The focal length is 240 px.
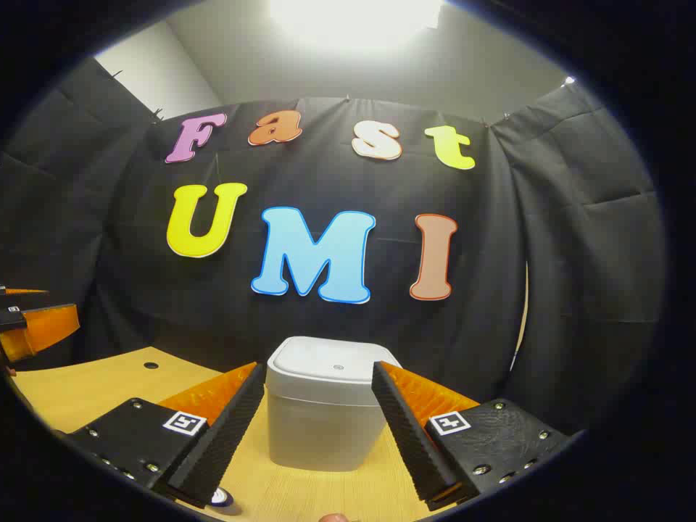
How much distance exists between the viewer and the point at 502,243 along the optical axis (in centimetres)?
68.2

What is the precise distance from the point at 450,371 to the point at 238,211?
0.954 metres

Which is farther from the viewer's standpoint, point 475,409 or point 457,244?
point 457,244

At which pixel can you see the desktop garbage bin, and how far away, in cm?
(322, 428), 25.1 cm

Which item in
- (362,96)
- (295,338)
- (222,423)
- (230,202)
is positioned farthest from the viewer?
(362,96)

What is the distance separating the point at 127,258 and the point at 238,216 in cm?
51.8

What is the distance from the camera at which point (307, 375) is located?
25.9 cm

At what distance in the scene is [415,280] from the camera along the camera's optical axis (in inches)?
26.76

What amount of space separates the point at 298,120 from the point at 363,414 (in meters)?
1.010

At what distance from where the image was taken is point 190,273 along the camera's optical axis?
61.8 centimetres

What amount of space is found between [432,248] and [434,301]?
191 mm

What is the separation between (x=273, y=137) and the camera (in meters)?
0.712

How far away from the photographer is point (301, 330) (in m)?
0.640

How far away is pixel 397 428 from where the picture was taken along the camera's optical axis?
0.083 meters

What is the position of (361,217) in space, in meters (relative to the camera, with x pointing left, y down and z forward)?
(-0.041, -0.145, 0.662)

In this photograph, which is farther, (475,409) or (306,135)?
(306,135)

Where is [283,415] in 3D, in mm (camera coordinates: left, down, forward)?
(84, 253, 251)

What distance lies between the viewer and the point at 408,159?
2.377 feet

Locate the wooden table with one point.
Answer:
(85,391)
